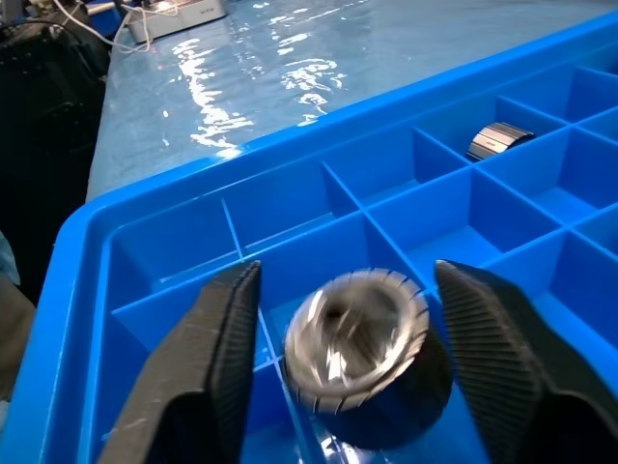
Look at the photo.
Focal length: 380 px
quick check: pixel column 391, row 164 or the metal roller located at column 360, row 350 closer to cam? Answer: The metal roller located at column 360, row 350.
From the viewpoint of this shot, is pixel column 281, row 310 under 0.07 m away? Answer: No.
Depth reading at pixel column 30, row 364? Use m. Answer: 0.114 m.
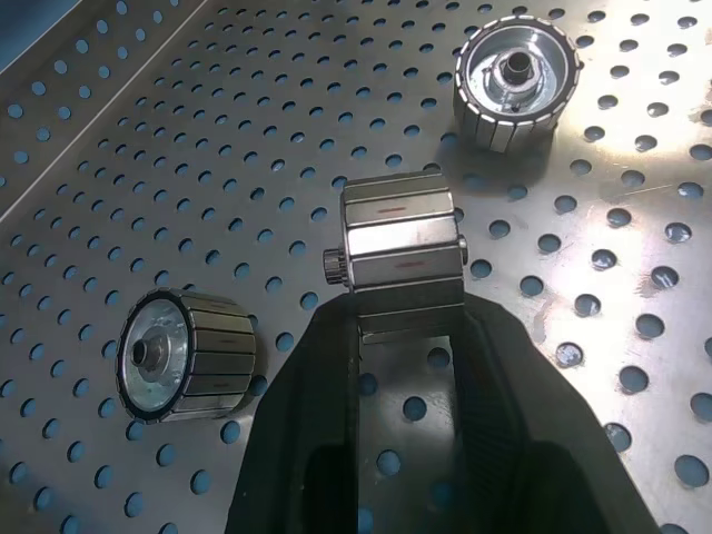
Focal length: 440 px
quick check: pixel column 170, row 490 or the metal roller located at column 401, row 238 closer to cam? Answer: The metal roller located at column 401, row 238.
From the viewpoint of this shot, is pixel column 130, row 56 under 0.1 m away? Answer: No.
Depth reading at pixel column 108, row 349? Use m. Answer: 0.154 m.
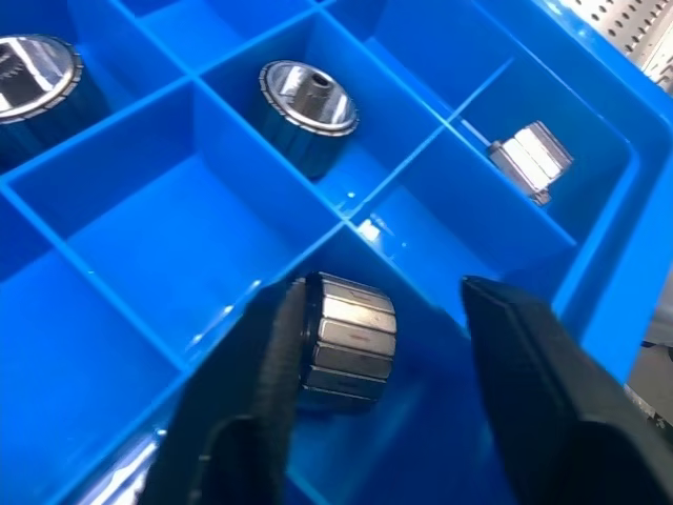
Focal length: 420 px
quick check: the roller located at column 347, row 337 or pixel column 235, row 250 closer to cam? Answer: The roller located at column 347, row 337.
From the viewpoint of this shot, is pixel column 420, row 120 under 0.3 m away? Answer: Yes.
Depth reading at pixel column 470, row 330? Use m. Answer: 0.100 m.
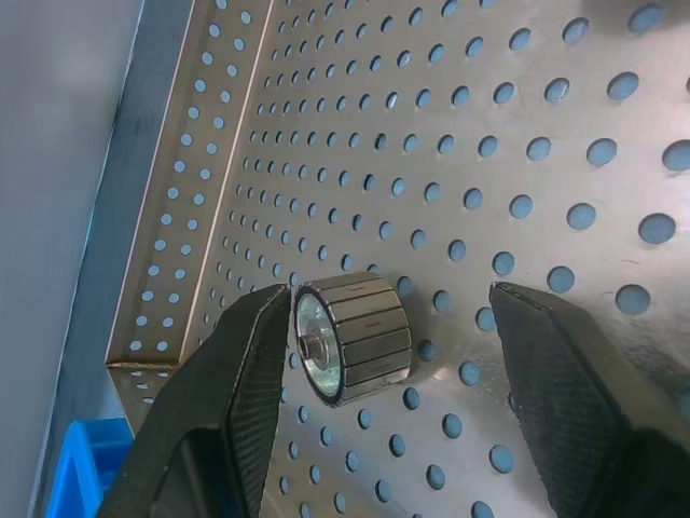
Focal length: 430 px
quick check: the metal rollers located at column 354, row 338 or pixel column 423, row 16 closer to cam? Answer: The metal rollers located at column 354, row 338.
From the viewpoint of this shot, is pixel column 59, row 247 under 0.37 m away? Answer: No.
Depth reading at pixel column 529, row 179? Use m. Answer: 0.107 m.
